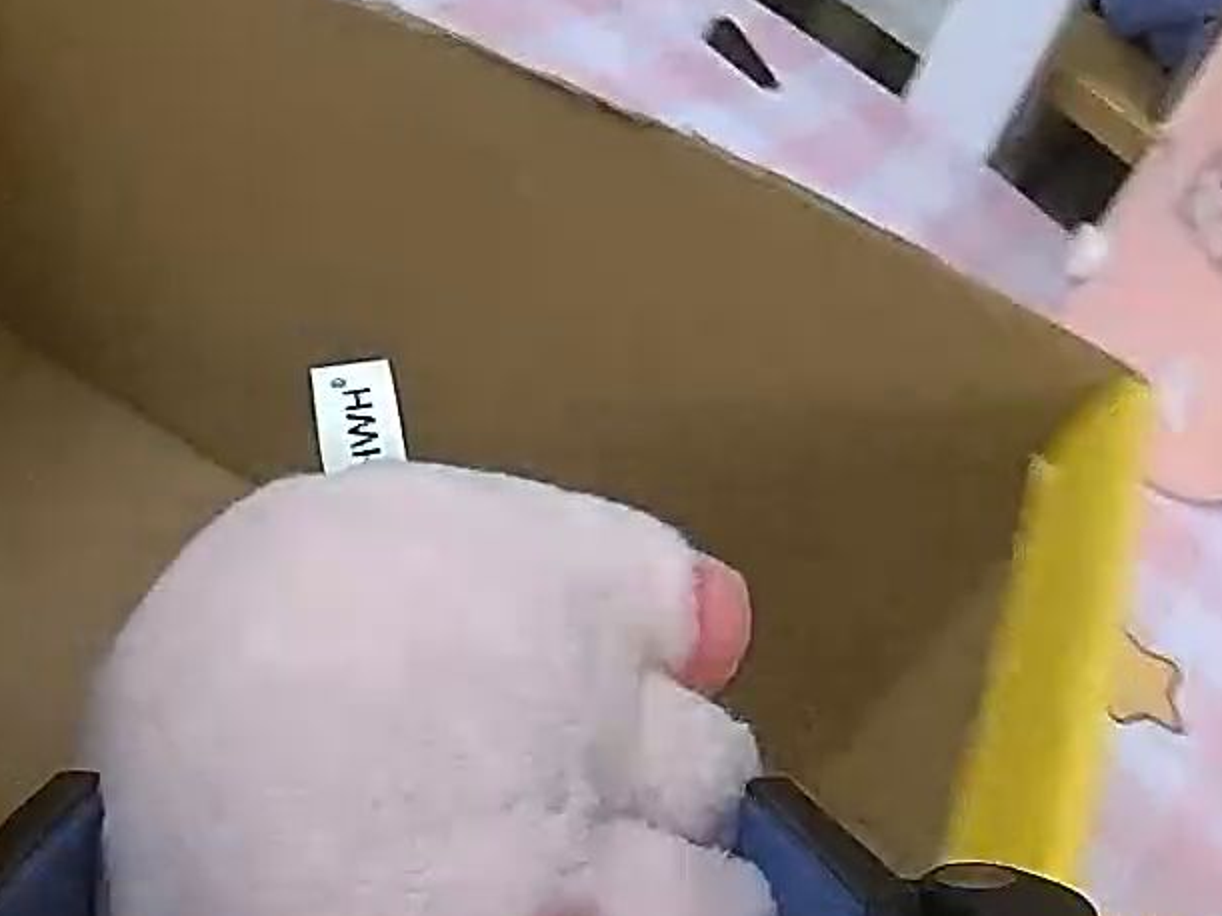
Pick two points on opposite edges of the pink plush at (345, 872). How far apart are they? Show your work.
Physical span ≈ 5.1 cm
Edges: (105, 890), (727, 844)
Apparent span = √((727 - 105)² + (890 - 844)²) = 624 px
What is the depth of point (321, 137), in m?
0.25
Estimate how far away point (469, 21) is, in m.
0.47
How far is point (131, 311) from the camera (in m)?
0.29
